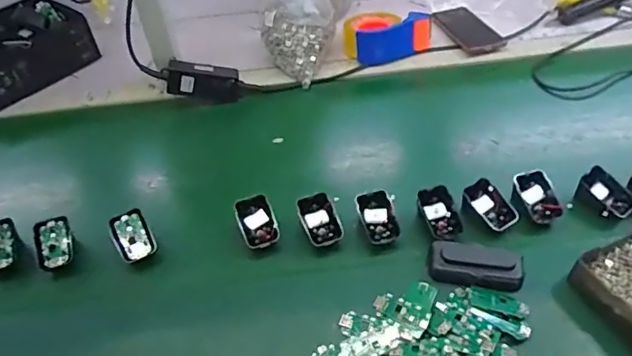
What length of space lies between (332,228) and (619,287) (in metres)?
0.330

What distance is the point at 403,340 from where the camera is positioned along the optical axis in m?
0.545

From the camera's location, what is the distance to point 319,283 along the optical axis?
0.626 m

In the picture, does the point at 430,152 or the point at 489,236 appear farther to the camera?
the point at 430,152

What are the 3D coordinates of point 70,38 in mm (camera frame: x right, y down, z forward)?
(-446, -253, 926)

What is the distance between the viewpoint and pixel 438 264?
59.6 centimetres

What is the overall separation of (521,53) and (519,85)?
0.069 meters

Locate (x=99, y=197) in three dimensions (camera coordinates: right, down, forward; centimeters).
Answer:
(-36.1, 3.3, 84.9)

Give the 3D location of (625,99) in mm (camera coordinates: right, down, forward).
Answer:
(507, -129, 837)

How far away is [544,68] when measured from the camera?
88.6cm

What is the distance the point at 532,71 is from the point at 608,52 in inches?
5.58

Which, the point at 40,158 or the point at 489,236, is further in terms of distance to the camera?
the point at 40,158

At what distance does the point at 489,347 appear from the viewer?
0.526 m

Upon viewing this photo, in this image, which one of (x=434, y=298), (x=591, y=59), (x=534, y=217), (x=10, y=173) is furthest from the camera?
(x=591, y=59)

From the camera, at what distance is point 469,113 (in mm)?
885

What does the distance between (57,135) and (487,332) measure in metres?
0.711

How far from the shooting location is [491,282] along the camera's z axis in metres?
0.582

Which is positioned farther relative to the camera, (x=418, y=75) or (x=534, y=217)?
(x=418, y=75)

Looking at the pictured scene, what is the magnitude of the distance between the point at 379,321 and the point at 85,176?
1.793 feet

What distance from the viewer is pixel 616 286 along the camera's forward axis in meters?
0.566

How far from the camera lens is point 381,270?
0.635 meters

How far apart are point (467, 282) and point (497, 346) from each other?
84 millimetres

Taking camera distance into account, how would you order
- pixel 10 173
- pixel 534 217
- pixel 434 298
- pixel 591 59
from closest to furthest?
pixel 434 298
pixel 534 217
pixel 10 173
pixel 591 59
